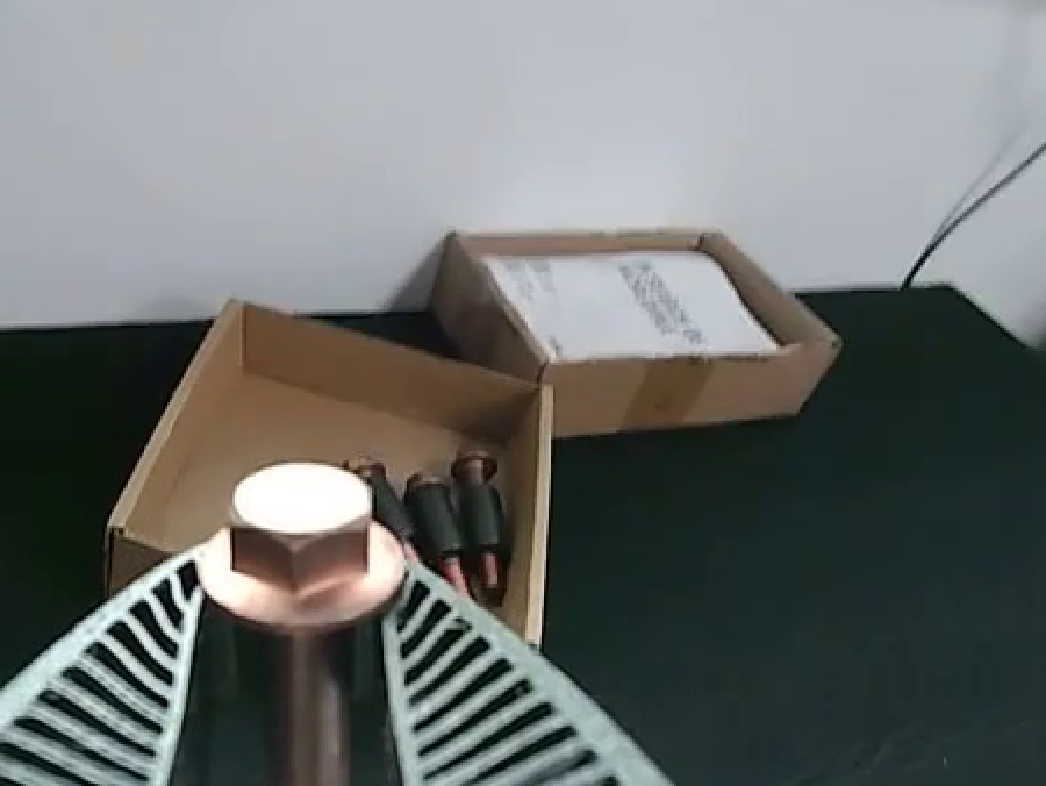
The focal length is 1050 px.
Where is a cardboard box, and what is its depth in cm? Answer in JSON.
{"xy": [603, 396], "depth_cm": 51.7}
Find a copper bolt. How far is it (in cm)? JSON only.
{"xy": [303, 566], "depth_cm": 11.5}
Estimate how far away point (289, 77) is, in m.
0.461
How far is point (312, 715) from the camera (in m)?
0.121
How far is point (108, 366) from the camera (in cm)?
48.2
